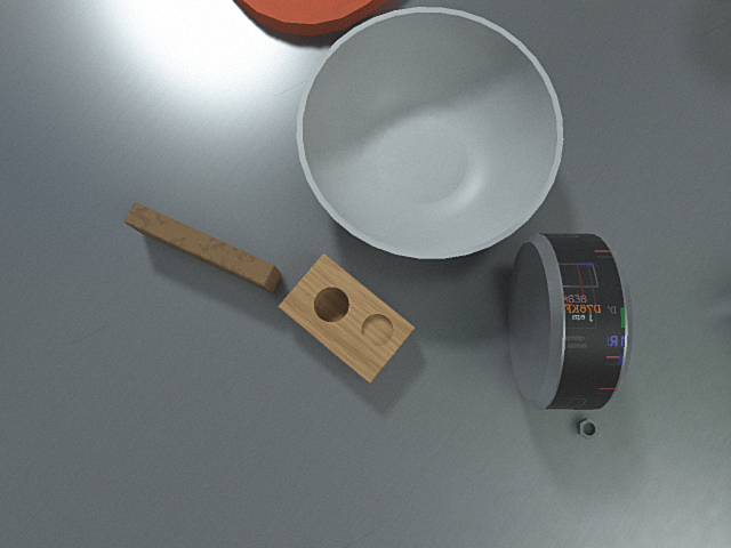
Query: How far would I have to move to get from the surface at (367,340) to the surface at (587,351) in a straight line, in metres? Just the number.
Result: 0.112
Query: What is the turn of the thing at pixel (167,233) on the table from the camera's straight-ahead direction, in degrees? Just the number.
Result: 65
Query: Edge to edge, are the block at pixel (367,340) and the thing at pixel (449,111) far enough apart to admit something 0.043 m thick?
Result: no
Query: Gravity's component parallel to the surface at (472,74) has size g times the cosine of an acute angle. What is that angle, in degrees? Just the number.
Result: 39
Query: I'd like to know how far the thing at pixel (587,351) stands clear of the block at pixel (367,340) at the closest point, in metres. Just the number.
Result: 0.053
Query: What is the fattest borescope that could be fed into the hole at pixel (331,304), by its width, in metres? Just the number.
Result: 0.019
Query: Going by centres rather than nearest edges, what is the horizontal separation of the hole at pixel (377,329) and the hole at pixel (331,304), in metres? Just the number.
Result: 0.027
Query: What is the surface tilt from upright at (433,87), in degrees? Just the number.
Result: 53
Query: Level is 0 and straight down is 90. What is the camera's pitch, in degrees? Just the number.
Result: 80
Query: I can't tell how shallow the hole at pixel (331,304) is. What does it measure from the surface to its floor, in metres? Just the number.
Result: 0.017
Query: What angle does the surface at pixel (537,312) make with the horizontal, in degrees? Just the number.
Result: 90
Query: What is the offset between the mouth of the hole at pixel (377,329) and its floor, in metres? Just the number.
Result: 0.003
